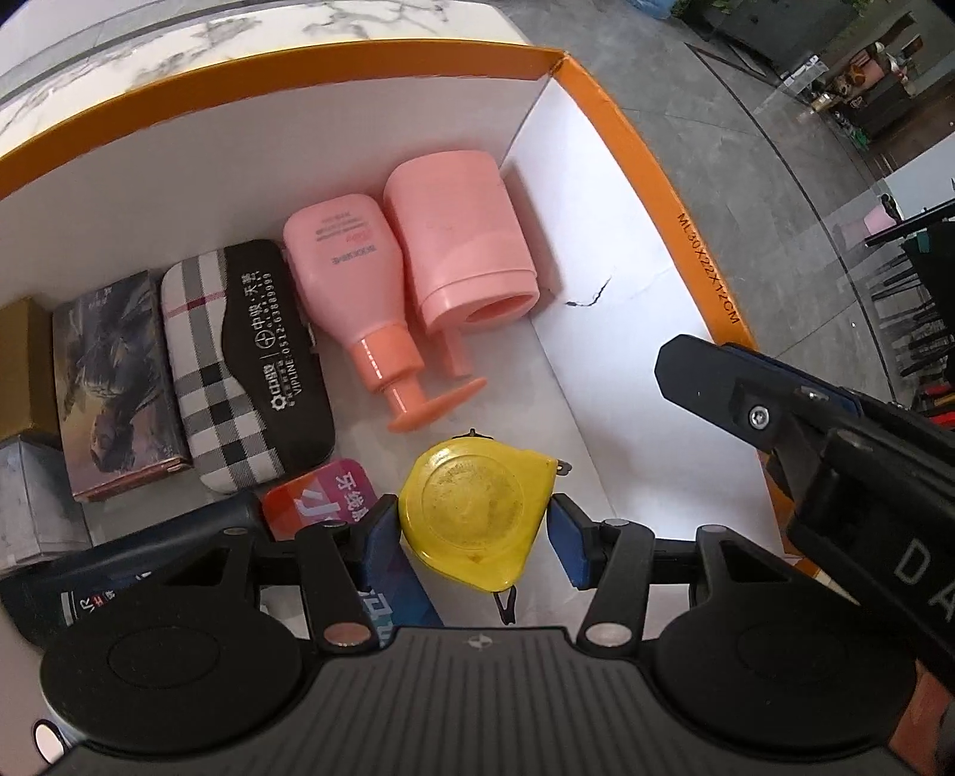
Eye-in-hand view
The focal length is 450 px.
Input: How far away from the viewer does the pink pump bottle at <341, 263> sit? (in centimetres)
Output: 16.2cm.
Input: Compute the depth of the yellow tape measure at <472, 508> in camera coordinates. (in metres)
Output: 0.143m.
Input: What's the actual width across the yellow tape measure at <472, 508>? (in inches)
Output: 1.9in.
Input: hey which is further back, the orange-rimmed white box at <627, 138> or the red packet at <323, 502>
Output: The red packet.
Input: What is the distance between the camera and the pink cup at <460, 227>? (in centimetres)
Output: 16.9cm.
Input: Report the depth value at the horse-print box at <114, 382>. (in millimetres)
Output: 136mm.
